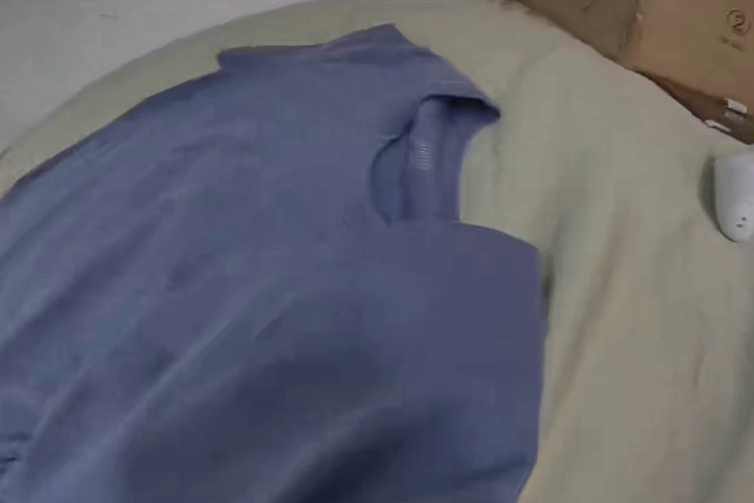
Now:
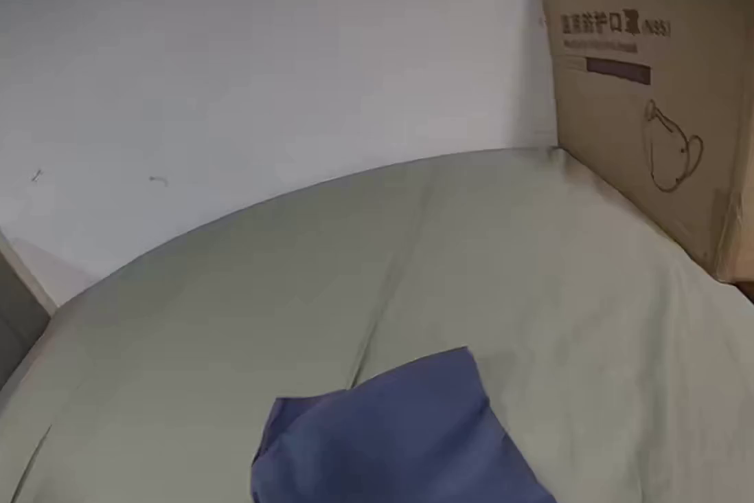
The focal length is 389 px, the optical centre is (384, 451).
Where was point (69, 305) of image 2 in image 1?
[8, 149]
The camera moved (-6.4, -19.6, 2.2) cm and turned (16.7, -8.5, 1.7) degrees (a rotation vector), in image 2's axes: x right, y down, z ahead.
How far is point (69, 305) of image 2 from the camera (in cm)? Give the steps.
In image 1: (8, 149)
Lens distortion: too large to triangulate
Depth ≈ 85.9 cm
